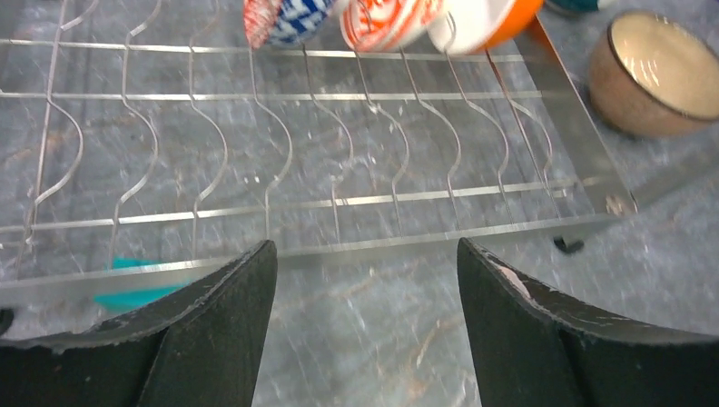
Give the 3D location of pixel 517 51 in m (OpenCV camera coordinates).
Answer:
(0.166, -0.160, 0.405)

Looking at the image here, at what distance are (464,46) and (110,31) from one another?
277mm

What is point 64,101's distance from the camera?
279mm

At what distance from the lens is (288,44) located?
0.263 meters

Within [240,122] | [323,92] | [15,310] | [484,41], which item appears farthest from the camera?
[323,92]

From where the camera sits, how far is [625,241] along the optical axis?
32.3 centimetres

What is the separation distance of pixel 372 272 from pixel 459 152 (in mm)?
133

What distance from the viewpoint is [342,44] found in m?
0.358

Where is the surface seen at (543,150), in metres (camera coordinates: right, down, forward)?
(0.168, -0.048, 0.351)

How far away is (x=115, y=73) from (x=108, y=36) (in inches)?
1.51

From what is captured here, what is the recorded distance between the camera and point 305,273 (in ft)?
0.847

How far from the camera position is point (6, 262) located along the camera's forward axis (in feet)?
0.747

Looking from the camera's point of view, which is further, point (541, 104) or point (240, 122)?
point (541, 104)

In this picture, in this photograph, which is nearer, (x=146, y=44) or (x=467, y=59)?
(x=146, y=44)

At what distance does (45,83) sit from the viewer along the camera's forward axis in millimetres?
282

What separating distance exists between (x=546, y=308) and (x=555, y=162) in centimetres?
30.4

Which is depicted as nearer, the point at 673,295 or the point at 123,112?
the point at 123,112

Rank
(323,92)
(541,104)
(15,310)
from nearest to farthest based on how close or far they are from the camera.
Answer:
(15,310) → (323,92) → (541,104)

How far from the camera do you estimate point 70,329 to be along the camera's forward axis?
0.719 ft

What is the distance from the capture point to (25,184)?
9.77 inches

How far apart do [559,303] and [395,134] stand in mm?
253

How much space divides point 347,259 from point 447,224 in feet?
0.271

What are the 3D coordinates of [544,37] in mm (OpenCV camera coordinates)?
(147, -131, 304)
